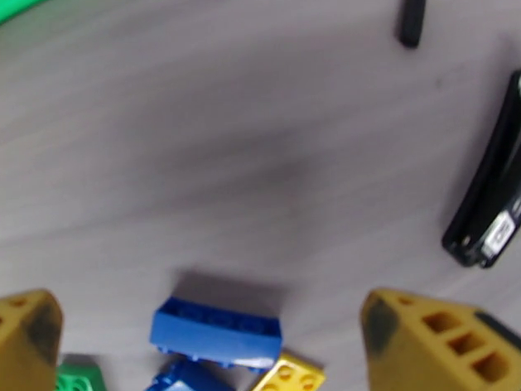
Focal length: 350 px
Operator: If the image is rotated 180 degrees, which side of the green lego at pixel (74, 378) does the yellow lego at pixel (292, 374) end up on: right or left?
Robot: Left
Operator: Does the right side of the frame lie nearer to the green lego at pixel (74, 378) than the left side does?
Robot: No
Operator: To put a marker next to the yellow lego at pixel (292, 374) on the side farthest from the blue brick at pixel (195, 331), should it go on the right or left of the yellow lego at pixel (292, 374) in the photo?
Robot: Right
